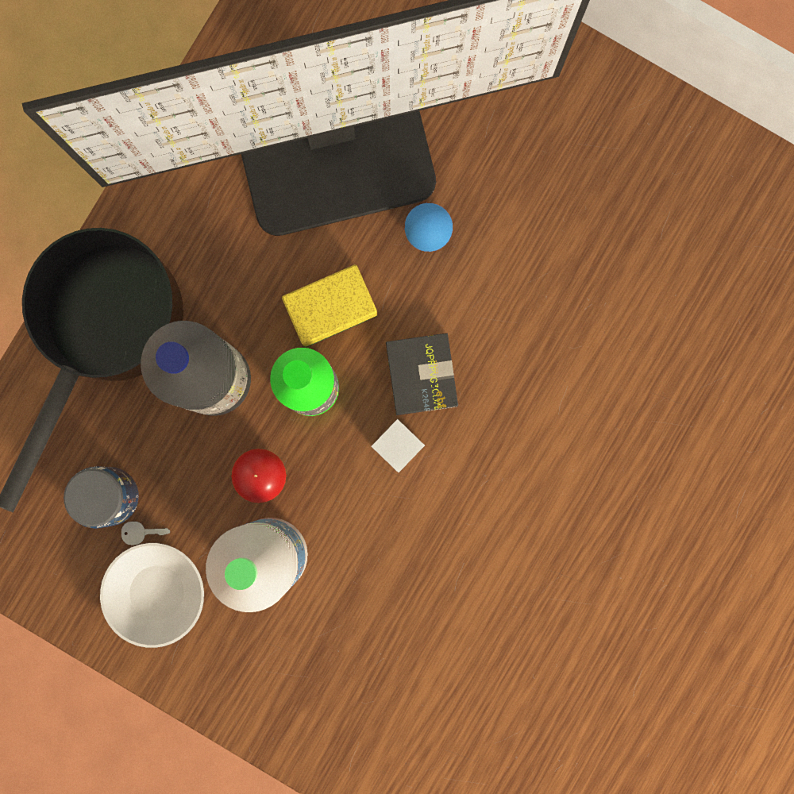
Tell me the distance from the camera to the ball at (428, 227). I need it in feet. 5.2ft
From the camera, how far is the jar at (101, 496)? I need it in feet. 5.1ft
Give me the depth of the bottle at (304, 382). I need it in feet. 4.7ft
